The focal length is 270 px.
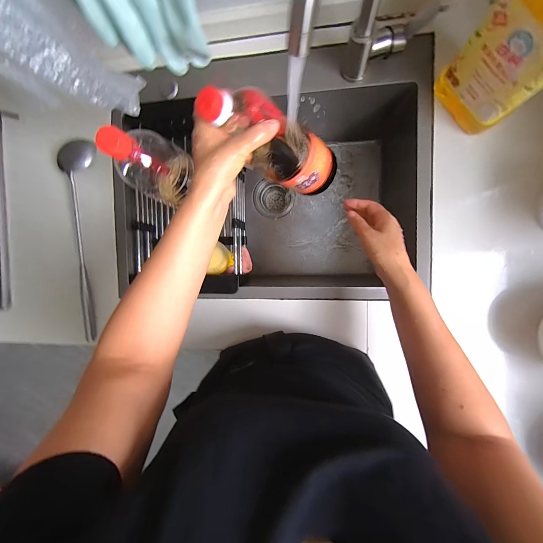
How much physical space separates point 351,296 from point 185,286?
302 millimetres

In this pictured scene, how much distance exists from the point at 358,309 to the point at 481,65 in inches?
14.98

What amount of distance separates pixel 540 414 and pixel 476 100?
0.53 m

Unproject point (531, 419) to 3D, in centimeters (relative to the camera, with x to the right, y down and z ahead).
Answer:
(46.6, 26.5, 47.9)

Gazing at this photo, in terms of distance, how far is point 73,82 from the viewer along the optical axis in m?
0.28

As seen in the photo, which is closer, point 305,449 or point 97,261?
point 305,449

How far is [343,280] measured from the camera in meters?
0.70

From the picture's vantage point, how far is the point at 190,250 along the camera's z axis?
30.3 centimetres

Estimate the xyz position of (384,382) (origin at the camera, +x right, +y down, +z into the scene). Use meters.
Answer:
(0.191, 0.189, 0.454)

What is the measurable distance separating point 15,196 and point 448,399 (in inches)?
34.15

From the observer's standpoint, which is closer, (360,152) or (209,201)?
(209,201)

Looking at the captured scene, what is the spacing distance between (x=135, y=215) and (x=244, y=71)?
0.34 metres

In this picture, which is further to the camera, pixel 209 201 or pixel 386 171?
pixel 386 171

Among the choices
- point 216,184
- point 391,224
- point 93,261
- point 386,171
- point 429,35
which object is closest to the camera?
point 216,184

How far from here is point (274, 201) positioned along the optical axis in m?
0.75

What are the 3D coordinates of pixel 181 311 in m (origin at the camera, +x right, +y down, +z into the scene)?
(-0.103, 0.045, 0.307)

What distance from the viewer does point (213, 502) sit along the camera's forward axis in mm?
166

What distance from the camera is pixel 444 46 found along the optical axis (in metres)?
0.48

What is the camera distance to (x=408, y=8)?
43.7 cm

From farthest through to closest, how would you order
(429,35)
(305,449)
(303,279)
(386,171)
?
(303,279), (386,171), (429,35), (305,449)

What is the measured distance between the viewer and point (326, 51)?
1.543 ft

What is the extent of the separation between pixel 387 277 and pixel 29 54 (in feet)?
1.47

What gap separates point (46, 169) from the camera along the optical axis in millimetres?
604
